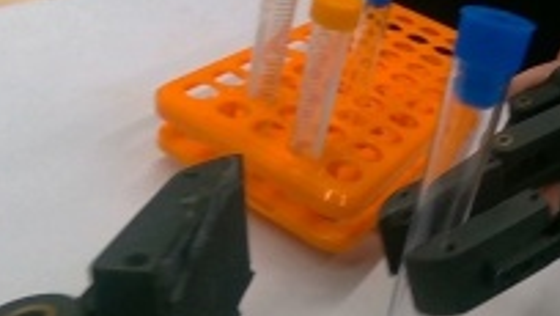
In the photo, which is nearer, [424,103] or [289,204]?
[289,204]

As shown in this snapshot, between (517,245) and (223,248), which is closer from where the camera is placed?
(223,248)

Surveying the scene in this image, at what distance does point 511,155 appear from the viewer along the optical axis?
0.529 feet

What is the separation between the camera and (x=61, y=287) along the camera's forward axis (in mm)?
267

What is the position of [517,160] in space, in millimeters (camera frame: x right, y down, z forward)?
(68, 1, 163)

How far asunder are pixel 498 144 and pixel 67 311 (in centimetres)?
12.9

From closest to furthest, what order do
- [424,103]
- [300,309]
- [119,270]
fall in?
[119,270] < [300,309] < [424,103]

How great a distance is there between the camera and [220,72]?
1.111ft

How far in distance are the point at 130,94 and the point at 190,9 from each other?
0.454ft

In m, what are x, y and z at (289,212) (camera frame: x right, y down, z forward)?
(0.006, 0.027, 0.296)

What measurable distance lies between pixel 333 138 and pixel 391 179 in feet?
0.127

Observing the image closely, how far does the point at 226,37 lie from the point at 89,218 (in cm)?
21.9

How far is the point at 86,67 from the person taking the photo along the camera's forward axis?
0.409m

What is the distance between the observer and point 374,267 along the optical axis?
302 mm

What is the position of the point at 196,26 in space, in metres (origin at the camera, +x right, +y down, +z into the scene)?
(-0.062, -0.102, 0.481)

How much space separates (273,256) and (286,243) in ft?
0.042

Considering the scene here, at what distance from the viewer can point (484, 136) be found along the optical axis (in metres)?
0.132

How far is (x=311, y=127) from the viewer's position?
27.4 centimetres

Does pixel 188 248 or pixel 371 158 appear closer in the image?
pixel 188 248

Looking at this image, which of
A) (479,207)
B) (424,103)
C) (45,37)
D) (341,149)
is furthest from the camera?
(45,37)

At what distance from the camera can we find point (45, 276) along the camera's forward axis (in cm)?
27.0

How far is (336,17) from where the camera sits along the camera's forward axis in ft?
0.781

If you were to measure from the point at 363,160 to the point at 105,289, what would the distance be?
0.755 feet
